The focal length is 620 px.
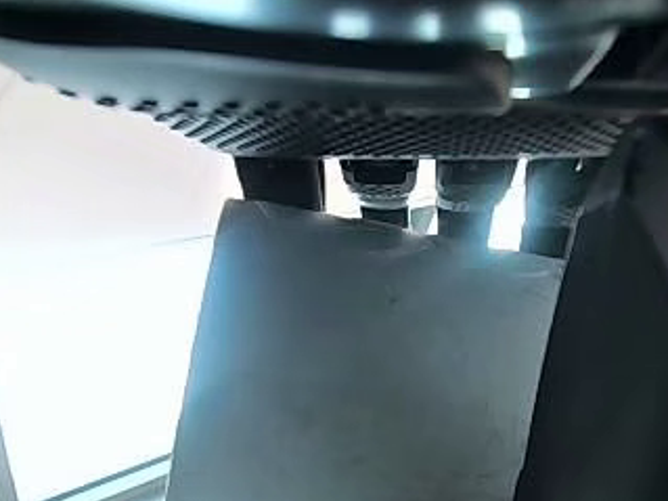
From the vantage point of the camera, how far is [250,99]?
70 mm

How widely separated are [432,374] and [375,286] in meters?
0.018

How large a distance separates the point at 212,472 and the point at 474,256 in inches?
2.23

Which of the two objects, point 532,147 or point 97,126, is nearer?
point 532,147

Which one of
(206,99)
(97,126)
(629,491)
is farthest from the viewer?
(97,126)

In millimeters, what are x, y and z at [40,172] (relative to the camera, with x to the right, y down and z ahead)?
(-412, -105, 982)

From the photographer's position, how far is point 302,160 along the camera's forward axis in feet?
0.378

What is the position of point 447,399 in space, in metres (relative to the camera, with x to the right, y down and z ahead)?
(0.019, 0.024, 0.101)

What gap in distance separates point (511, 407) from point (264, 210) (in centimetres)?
5.5

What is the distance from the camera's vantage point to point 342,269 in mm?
109

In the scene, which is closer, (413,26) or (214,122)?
(413,26)

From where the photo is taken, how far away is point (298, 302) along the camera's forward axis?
108 millimetres

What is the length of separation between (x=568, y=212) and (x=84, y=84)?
0.263 feet

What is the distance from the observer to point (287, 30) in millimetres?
58

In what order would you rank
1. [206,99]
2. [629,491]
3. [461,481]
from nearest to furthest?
[629,491]
[206,99]
[461,481]

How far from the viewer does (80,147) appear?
0.994 metres

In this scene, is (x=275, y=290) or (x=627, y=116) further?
(x=275, y=290)

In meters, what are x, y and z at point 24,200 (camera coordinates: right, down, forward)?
(-0.442, -0.067, 0.995)

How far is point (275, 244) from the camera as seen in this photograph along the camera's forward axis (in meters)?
0.112

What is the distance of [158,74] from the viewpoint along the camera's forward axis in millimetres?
67

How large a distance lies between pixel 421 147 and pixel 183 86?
33 mm

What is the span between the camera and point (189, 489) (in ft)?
0.330
